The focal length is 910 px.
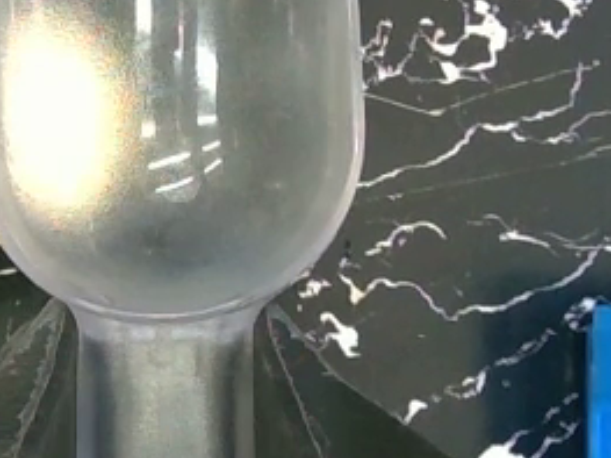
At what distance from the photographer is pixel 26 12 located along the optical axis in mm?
136

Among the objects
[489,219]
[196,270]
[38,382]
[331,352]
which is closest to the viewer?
[38,382]

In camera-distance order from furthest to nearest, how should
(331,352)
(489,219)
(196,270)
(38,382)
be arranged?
1. (489,219)
2. (331,352)
3. (196,270)
4. (38,382)

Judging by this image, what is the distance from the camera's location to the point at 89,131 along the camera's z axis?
133mm

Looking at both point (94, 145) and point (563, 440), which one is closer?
point (94, 145)

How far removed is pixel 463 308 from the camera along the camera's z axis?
41.5cm

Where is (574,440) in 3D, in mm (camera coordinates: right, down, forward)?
(124, 99, 448)

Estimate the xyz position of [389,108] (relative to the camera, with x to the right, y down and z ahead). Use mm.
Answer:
(34, -52, 395)

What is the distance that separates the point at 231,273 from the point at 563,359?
0.34m

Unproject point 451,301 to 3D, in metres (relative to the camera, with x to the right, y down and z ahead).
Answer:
(0.062, 0.031, 0.412)

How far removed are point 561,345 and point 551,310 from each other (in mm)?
17

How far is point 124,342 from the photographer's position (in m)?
0.13

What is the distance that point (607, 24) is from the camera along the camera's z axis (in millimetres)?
452

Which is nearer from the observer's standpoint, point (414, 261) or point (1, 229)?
point (1, 229)

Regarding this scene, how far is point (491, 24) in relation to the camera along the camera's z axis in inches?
16.50

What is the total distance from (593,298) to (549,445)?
7.2 centimetres

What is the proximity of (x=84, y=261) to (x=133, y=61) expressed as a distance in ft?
0.10

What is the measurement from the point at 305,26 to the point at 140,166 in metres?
0.03

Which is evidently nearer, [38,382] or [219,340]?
[38,382]

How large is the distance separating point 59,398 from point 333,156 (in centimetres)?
5.9

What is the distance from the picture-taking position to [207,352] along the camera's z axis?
0.13 metres

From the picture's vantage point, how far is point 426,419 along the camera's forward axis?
1.337 ft

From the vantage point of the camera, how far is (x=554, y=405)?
1.447 ft
